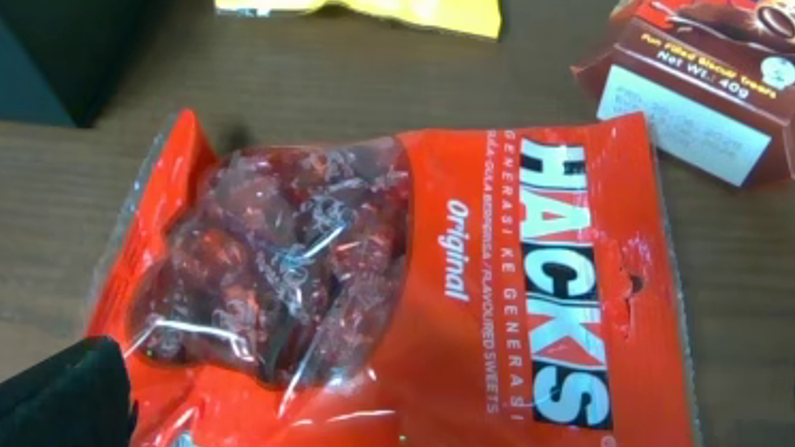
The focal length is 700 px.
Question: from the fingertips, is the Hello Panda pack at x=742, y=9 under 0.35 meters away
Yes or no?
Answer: yes

